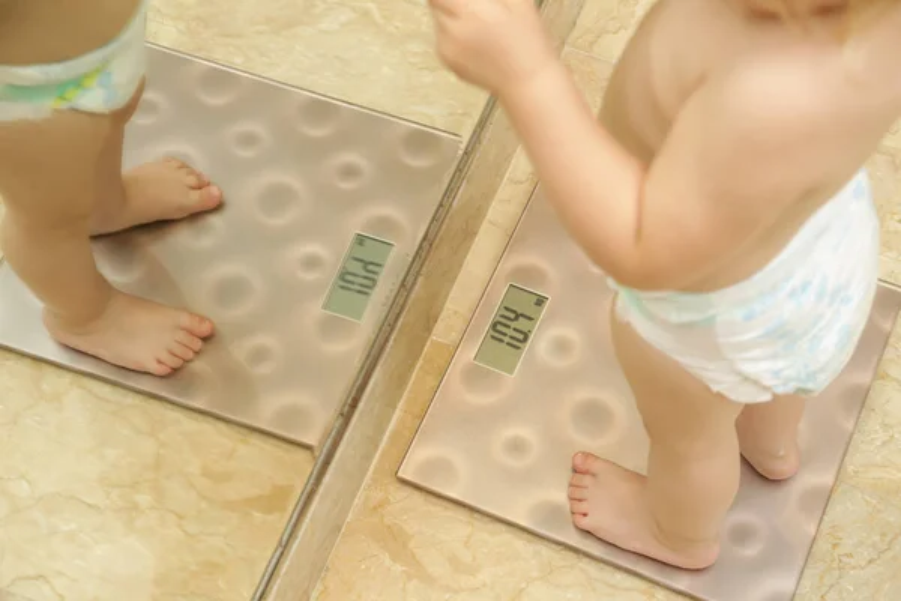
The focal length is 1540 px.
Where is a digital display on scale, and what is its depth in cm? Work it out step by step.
Position in the image: (511, 329)
Edge pixels: (491, 368), (530, 290)
Size in pixels = √((530 − 491)² + (368 − 290)²) = 87 px
Actual size ≈ 7.4 cm
Depth = focal length × actual size / size in pixels = 1540 × 7.4 / 87 = 131.0 cm
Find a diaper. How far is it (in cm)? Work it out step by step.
Position in the image: (775, 310)
Edge pixels: (676, 361), (877, 256)
Size in pixels = √((877 − 676)² + (361 − 256)²) = 227 px
Actual size ≈ 13.1 cm
Depth = focal length × actual size / size in pixels = 1540 × 13.1 / 227 = 88.9 cm
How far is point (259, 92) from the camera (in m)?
1.29
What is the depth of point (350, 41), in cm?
132.1
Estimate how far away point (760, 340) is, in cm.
88.4
